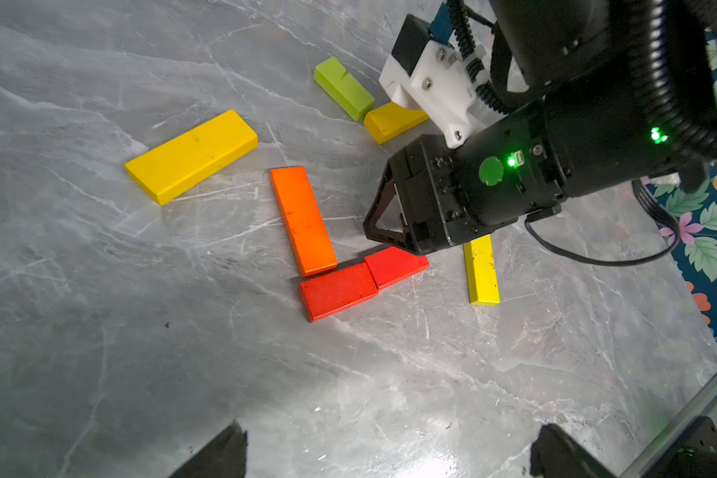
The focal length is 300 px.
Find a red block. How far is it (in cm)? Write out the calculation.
Position in the image: (336, 291)
Edge pixels: (302, 303), (374, 279)
Size in the image = sqrt((374 - 302)^2 + (303 - 279)^2) = 76 px
Actual size ≈ 6.0 cm
Distance = focal length * actual size / size in the image = 300 * 6.0 / 76 = 23.7 cm
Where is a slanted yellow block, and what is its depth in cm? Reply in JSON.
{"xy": [485, 259], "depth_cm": 32.1}
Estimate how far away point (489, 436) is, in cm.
27.4
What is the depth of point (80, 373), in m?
0.176
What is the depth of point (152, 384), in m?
0.188
